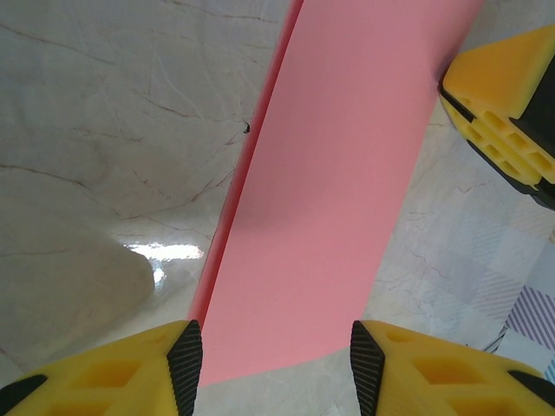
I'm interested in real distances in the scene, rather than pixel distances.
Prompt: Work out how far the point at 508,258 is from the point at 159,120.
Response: 45.9cm

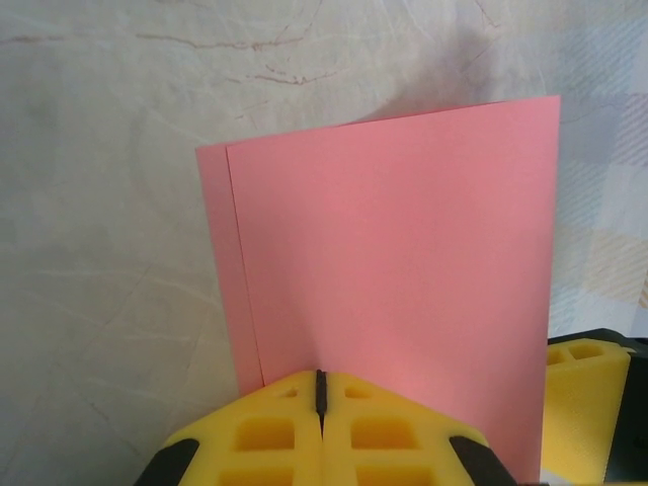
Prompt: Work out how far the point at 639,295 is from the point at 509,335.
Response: 45.4cm

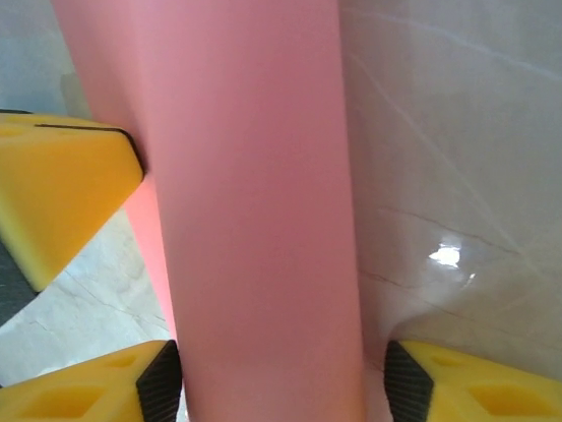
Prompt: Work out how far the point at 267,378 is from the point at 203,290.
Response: 2.3cm

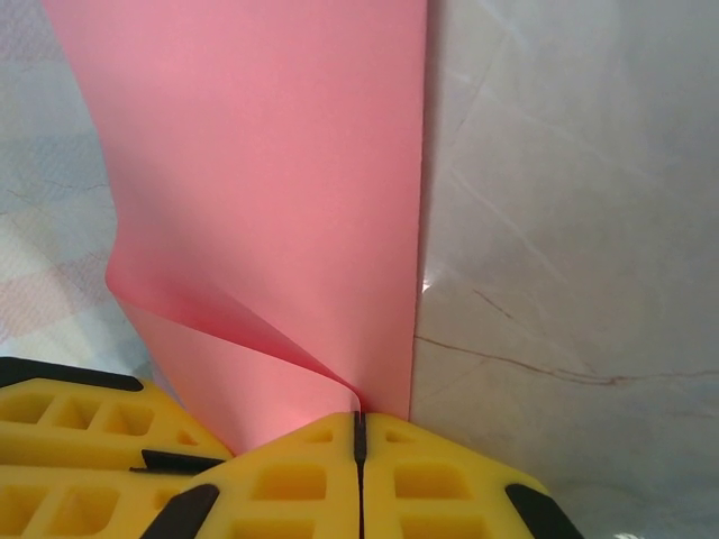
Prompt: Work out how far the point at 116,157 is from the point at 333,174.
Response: 7.1cm

